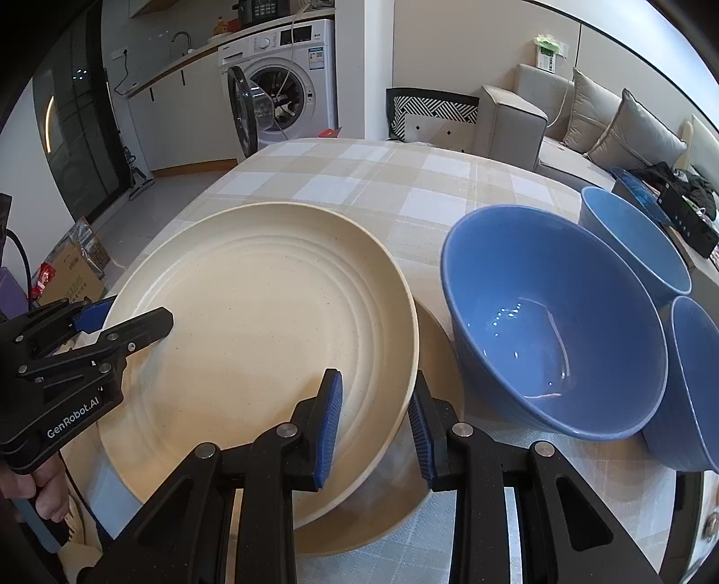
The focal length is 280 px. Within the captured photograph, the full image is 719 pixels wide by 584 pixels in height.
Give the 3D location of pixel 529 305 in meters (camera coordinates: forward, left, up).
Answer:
(0.193, -0.125, 0.003)

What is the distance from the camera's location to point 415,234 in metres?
0.283

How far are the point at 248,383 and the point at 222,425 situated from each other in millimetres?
27

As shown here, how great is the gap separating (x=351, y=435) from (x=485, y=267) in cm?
13.8

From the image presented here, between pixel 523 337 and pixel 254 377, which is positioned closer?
pixel 254 377

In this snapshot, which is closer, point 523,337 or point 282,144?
point 523,337

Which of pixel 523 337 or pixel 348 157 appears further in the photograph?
pixel 348 157

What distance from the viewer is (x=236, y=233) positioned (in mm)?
172

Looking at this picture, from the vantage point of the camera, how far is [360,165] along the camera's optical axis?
395mm

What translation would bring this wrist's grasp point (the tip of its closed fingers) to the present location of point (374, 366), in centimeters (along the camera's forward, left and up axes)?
(0.0, 0.0, 0.9)

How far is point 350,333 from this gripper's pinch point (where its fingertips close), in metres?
0.030

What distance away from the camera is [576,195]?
1.262ft

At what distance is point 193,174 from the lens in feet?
4.916

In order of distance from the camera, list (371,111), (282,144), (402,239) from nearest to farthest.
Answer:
(402,239) → (282,144) → (371,111)

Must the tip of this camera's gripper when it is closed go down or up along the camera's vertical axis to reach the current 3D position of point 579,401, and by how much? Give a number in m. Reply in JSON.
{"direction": "down", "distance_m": 0.027}

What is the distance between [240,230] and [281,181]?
0.243 meters

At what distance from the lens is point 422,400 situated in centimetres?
9.3

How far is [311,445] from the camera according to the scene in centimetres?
7.0

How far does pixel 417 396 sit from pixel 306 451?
45 mm

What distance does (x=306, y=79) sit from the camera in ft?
2.801

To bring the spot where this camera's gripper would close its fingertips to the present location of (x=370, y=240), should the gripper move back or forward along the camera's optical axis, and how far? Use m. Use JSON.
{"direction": "forward", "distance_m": 0.021}

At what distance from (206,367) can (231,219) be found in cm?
10.4

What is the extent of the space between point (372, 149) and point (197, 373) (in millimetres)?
464

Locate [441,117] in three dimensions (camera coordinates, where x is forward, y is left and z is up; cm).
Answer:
(129.9, -40.9, 113.6)

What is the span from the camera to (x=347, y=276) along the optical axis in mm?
158

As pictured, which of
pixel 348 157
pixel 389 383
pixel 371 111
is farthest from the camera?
pixel 371 111

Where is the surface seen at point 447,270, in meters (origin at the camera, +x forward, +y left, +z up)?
(0.130, -0.037, 0.019)
